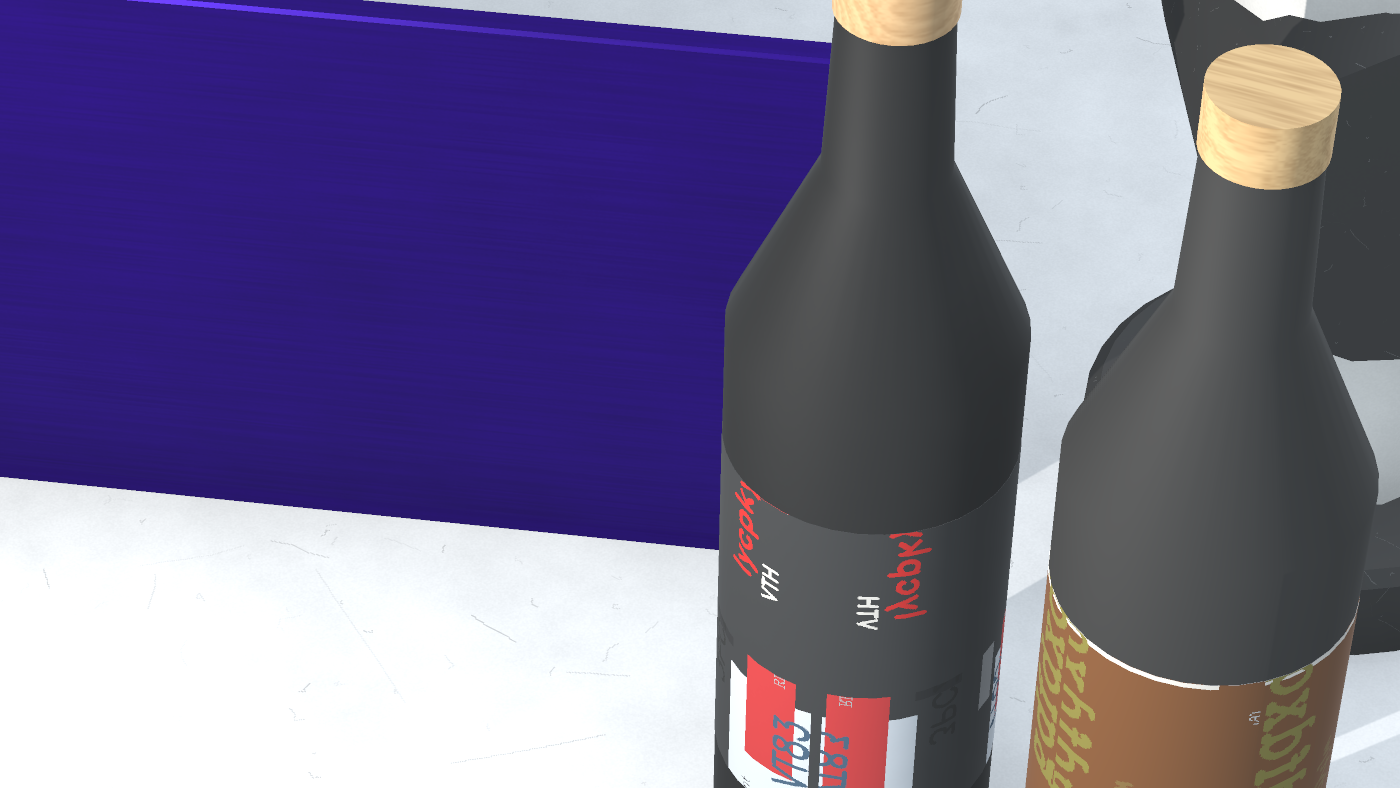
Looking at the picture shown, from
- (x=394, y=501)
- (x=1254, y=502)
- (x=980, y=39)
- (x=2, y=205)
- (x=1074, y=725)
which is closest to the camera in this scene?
(x=1254, y=502)

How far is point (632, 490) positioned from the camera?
1174 mm

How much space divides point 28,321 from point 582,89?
20.1cm

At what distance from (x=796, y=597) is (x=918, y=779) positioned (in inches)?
2.92

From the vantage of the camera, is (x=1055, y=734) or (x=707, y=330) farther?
(x=707, y=330)

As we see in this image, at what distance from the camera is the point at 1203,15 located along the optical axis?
1.093m

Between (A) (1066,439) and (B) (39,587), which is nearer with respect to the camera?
(A) (1066,439)

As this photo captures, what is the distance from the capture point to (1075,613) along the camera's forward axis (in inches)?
37.83

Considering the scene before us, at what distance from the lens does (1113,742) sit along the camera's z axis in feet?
3.194

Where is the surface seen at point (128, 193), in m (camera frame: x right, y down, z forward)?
(-0.158, -0.055, 1.105)

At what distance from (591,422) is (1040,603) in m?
0.145

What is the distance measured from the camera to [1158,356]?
0.920 meters

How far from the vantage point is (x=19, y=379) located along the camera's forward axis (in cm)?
117.3

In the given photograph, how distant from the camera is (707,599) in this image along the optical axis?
46.38 inches

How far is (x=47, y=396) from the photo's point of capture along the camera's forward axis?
117.7 cm

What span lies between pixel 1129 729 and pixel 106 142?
33.0cm

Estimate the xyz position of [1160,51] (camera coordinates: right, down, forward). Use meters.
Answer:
(0.159, -0.118, 1.375)

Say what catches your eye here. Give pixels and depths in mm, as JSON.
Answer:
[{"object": "bottle", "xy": [1215, 485], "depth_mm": 918}]
